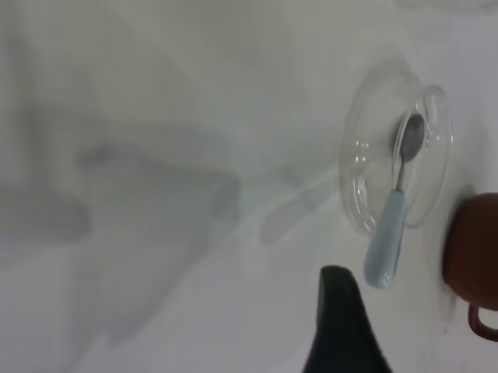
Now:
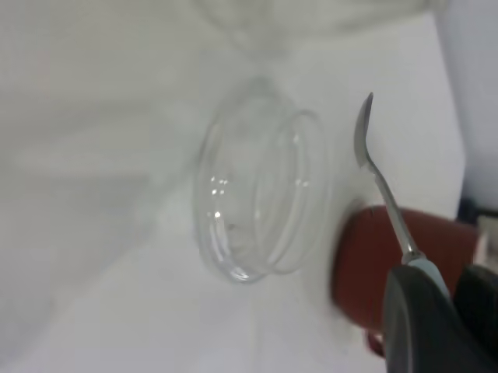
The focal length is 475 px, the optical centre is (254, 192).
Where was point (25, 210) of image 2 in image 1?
[283, 93]
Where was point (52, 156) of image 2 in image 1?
[302, 61]
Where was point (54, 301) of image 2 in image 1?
[284, 167]
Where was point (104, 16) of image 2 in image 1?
out of view
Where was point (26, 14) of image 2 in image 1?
out of view
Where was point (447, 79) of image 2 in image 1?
out of view
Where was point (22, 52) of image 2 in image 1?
out of view
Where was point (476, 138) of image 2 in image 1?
out of view
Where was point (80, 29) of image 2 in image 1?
out of view
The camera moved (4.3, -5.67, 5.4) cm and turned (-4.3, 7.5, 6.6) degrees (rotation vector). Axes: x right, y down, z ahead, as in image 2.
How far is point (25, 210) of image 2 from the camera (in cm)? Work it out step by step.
In image 1: (283, 93)
Lens distortion: small
Without the rotation = (283, 93) rotated by (4.3, -7.5, -6.6) degrees = (207, 56)
Parallax in x = 207 - 25 = 182 px
Pixels from centre = 207 - 254 = -47 px
Depth = (focal length * move right - pixels from centre * move ahead) / parallax = (475 * 4.3 - (-47) * 5.4) / 182 = (2042.5 - (-253.8)) / 182 = 2296.3 / 182 = 12.6 cm
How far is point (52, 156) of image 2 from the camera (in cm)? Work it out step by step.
In image 1: (302, 61)
Lens distortion: small
Without the rotation = (302, 61) rotated by (4.3, -7.5, -6.6) degrees = (222, 21)
Parallax in x = 222 - 52 = 170 px
Pixels from centre = 222 - 254 = -32 px
Depth = (focal length * move right - pixels from centre * move ahead) / parallax = (475 * 4.3 - (-32) * 5.4) / 170 = (2042.5 - (-172.8)) / 170 = 2215.3 / 170 = 13.0 cm
